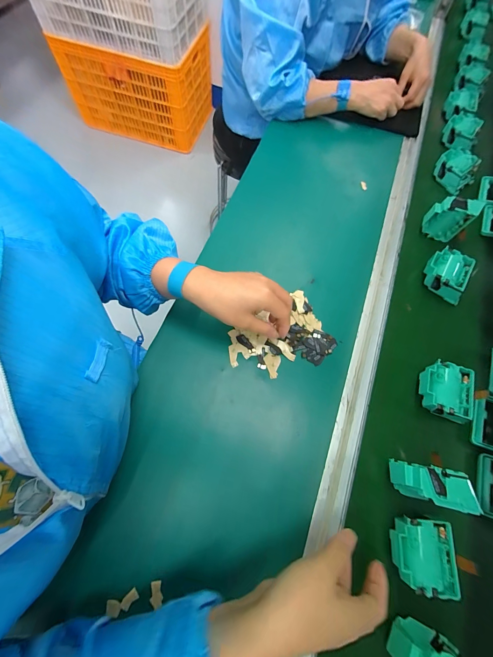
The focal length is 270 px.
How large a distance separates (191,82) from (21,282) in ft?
5.435

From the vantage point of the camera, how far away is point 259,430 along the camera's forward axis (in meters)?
0.736

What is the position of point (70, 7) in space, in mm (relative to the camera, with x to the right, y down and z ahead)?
(-709, -1293, 1102)

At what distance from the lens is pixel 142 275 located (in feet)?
1.137

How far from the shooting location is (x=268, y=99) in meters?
0.591

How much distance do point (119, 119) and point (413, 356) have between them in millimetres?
1828

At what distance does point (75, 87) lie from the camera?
1389 millimetres

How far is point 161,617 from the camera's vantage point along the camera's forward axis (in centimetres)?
24.6

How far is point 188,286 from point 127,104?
161.0cm

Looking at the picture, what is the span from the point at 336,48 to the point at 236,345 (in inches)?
29.82

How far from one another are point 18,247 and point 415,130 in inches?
32.81

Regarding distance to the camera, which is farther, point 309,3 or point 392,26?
point 392,26

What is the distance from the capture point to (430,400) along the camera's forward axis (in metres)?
0.392

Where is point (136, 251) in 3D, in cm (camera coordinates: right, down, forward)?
(-13.8, -9.7, 34.3)

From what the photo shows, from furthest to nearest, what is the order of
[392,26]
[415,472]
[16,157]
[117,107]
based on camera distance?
[117,107]
[392,26]
[415,472]
[16,157]

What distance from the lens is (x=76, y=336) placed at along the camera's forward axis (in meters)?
0.237

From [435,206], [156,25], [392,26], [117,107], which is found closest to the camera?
[435,206]

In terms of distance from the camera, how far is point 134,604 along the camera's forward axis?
1.016ft

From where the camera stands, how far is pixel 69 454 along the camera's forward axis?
23.2 centimetres

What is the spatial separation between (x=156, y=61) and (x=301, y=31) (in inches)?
39.42

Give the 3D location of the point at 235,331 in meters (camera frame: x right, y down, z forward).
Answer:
(-0.018, 0.005, 0.438)

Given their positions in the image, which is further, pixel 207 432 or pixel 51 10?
pixel 51 10

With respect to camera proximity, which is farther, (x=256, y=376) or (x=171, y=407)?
(x=256, y=376)
